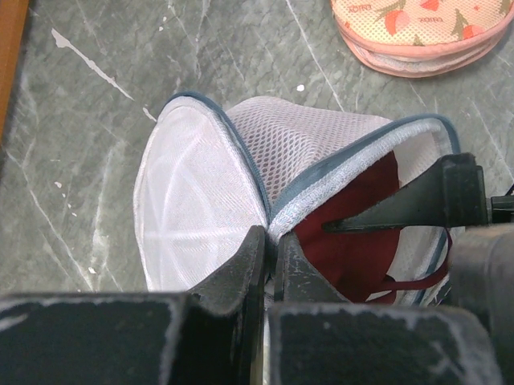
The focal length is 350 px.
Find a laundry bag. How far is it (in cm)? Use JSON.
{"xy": [414, 38], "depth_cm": 30.7}
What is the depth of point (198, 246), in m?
0.182
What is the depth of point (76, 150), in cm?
31.2
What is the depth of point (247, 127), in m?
0.202
